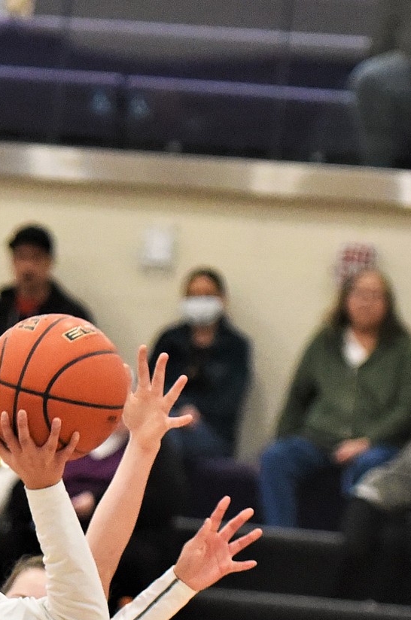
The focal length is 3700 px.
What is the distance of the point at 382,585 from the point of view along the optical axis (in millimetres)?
15534

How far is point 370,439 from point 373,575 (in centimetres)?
92

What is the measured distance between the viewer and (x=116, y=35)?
1757 cm

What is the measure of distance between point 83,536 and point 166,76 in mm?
11730

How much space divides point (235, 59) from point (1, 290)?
1.54 metres

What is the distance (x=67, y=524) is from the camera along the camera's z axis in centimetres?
579

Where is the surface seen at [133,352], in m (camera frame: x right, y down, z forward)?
(-0.35, 0.21, 18.06)

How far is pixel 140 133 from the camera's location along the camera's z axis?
17.8 metres

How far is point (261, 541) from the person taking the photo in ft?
52.3

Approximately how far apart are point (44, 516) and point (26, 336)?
993mm

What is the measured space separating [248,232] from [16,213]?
1.18m

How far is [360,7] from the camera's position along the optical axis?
55.1 ft

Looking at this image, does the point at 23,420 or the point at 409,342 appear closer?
the point at 23,420

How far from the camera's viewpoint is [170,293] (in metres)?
18.1

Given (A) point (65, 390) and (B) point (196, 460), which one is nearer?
(A) point (65, 390)

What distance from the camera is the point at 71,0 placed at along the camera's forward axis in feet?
57.7

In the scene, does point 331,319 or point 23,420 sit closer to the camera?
point 23,420

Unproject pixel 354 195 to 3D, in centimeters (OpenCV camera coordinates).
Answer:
(70, -54, 1745)

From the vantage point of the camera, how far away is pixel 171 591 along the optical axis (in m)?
6.50

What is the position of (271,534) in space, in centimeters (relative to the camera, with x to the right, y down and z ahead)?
(28, 96, 1583)

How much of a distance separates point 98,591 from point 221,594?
31.9 feet
